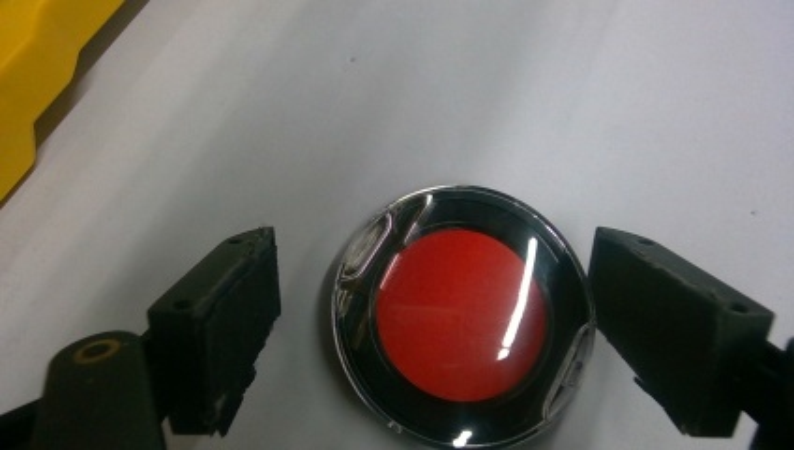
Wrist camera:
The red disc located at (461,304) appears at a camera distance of 10.0 cm.
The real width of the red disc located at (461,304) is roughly 4.1 cm.
